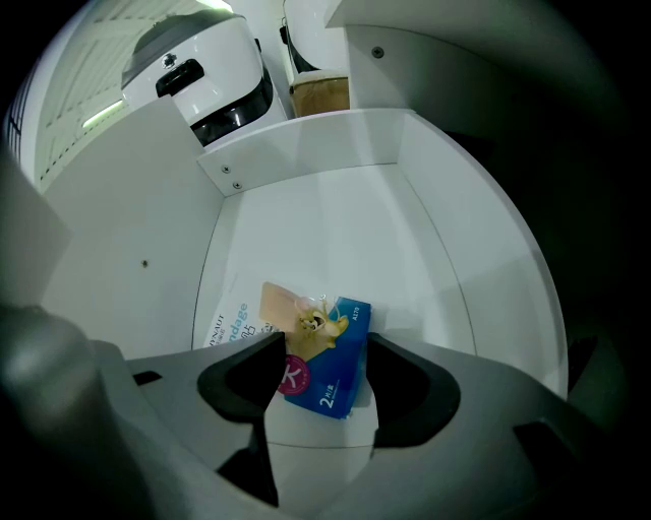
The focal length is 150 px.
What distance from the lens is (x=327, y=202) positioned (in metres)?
0.18

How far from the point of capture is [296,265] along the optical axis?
152 millimetres

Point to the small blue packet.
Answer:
(326, 369)

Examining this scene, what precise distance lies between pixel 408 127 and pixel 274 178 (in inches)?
7.62

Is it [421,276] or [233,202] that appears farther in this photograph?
[233,202]

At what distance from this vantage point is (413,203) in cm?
16.2

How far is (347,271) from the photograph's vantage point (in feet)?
0.46

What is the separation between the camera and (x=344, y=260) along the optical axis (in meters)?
0.15

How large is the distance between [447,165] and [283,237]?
0.18m

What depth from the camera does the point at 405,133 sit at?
14.7 centimetres

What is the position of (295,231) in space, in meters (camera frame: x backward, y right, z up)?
(-0.170, -0.031, 0.032)

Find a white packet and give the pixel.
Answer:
(226, 324)

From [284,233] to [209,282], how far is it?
0.11 m

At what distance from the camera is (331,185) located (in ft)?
0.63

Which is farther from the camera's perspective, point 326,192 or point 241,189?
point 241,189

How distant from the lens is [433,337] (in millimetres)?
105

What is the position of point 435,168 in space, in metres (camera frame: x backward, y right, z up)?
(-0.118, 0.111, 0.090)

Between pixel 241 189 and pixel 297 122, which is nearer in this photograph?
pixel 297 122

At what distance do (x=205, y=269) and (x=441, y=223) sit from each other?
0.919ft
